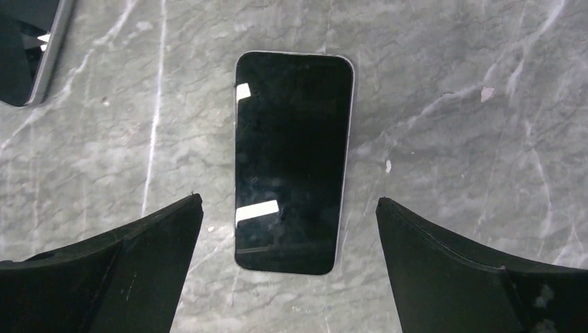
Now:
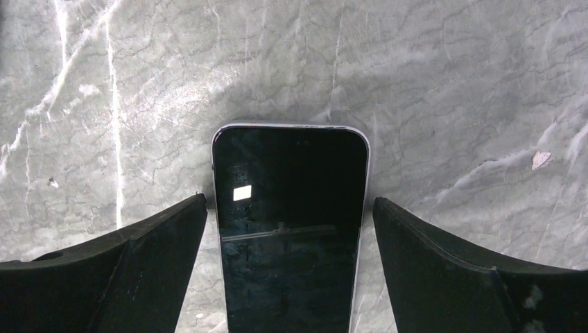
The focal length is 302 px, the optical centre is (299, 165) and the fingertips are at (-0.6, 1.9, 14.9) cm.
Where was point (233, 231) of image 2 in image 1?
[246, 140]
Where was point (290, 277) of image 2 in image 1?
[290, 185]
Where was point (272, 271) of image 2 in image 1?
[275, 180]
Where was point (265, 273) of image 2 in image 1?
[269, 182]
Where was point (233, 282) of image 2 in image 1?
[243, 189]
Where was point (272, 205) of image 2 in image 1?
[277, 118]
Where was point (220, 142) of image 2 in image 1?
[242, 65]
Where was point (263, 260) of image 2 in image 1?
[269, 169]
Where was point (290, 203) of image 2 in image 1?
[292, 117]
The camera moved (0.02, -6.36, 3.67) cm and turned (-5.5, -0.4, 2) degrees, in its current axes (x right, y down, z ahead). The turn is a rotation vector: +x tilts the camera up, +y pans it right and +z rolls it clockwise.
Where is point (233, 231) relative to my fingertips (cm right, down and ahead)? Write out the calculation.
In image 1: (246, 140)
Lens distortion: small
Corrected for the turn = (246, 140) rotated by (5.5, 0.4, -2) degrees = (246, 112)
Disparity in y = 112 − 231 = -119 px
Pixels from centre = 112 − 165 = -53 px
Depth = (focal length × move down − pixels from centre × move ahead) / disparity = (302 × (-6.36) − (-53) × 3.67) / (-119) = (-1920.72 − (-194.51)) / (-119) = -1726.21 / (-119) = 14.5 cm
Right of the camera = (x − centre x) × depth / focal length = (233 − 299) × 14.5 / 302 = -3.2 cm
Down from the camera = (y − centre y) × depth / focal length = (231 − 165) × 14.5 / 302 = 3.2 cm
From the fingertips = (right, down, depth) − fingertips = (-3.2, 3.2, 14.5) − (-0.6, 1.9, 14.9) = (-2.6, 1.3, -0.4) cm
Between the fingers? maybe
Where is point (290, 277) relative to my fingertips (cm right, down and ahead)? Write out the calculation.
In image 1: (290, 185)
Lens distortion: small
Corrected for the turn = (290, 185) rotated by (5.5, 0.4, -2) degrees = (292, 156)
Disparity in y = 156 − 277 = -121 px
Pixels from centre = 156 − 165 = -9 px
Depth = (focal length × move down − pixels from centre × move ahead) / disparity = (302 × (-6.36) − (-9) × 3.67) / (-121) = (-1920.72 − (-33.03)) / (-121) = -1887.69 / (-121) = 15.6 cm
Right of the camera = (x − centre x) × depth / focal length = (290 − 299) × 15.6 / 302 = -0.5 cm
Down from the camera = (y − centre y) × depth / focal length = (277 − 165) × 15.6 / 302 = 5.8 cm
From the fingertips = (right, down, depth) − fingertips = (-0.5, 5.8, 15.6) − (-0.6, 1.9, 14.9) = (0.1, 3.9, 0.7) cm
Between the fingers? no
